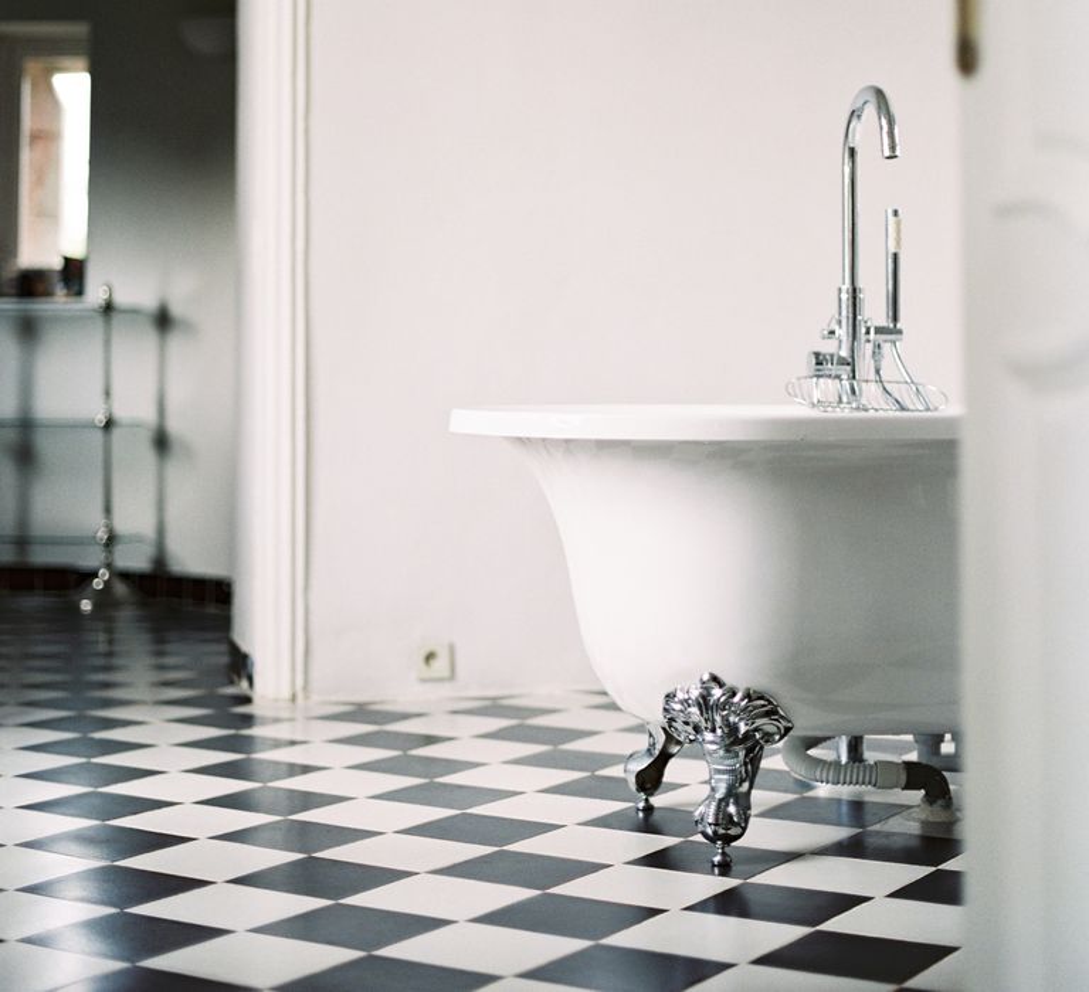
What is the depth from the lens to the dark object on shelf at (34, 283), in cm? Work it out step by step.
Edges: (14, 283), (58, 283)
Actual span parallel to the image plane ≈ 17.4 cm
Span in pixels = 58 - 14 = 44 px
Focal length ≈ 1740 px
Depth = focal length × actual span / span in pixels = 1740 × 17.4 / 44 = 688.1 cm
